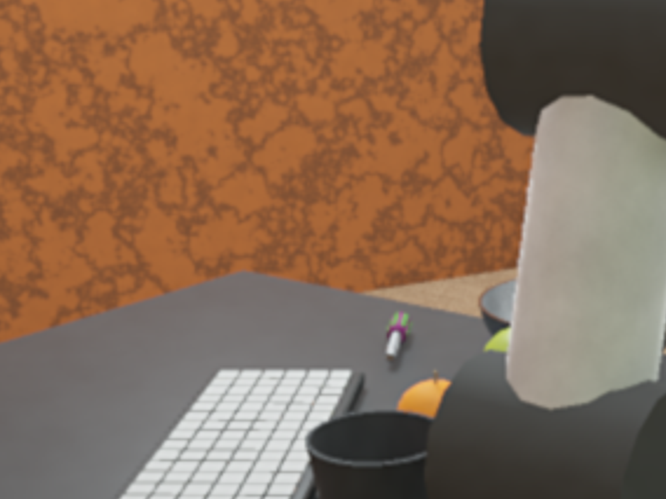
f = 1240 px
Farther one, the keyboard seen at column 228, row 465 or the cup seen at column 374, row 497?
The keyboard.

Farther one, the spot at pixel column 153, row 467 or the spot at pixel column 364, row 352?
The spot at pixel column 364, row 352.

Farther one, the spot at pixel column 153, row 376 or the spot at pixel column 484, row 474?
The spot at pixel column 153, row 376.

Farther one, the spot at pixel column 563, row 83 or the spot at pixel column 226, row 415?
The spot at pixel column 226, row 415.

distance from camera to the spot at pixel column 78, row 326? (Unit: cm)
130.2 centimetres.

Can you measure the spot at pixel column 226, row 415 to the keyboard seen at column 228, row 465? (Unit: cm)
9.0 centimetres.

